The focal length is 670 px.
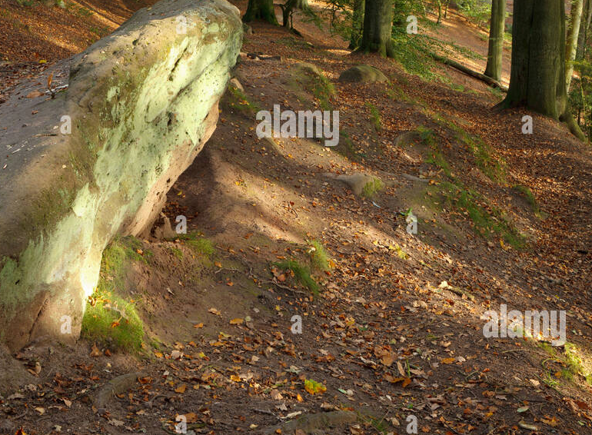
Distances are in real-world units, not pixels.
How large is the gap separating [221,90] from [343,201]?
2.72 m

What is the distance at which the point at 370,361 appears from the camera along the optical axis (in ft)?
22.3

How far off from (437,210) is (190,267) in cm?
485

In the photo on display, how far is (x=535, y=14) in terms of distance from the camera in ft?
47.9

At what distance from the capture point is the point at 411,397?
620cm

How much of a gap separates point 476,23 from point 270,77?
3124 cm

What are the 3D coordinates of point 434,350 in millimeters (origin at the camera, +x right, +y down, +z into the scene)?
(1446, 1379, 7108)

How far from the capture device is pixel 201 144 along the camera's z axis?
8540 millimetres

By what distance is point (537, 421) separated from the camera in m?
5.75

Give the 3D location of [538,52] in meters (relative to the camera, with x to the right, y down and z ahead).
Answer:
(5.47, -3.72, 14.80)

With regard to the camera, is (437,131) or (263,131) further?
(437,131)

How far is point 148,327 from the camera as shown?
6.32 metres

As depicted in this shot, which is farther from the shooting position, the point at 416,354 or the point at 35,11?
the point at 35,11

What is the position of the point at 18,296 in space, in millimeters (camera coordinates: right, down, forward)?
(-2113, 594, 5171)

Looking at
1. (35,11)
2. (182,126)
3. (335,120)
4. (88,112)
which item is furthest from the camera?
(35,11)

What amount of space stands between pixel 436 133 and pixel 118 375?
9332 millimetres

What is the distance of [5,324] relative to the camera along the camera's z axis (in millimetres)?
5122

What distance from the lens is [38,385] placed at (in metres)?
5.05

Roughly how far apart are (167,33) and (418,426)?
182 inches

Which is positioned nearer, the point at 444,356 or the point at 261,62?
the point at 444,356

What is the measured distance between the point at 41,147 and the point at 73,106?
61cm

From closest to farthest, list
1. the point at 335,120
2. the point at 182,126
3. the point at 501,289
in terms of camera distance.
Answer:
the point at 182,126
the point at 501,289
the point at 335,120

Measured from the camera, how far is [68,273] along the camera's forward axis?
571 centimetres
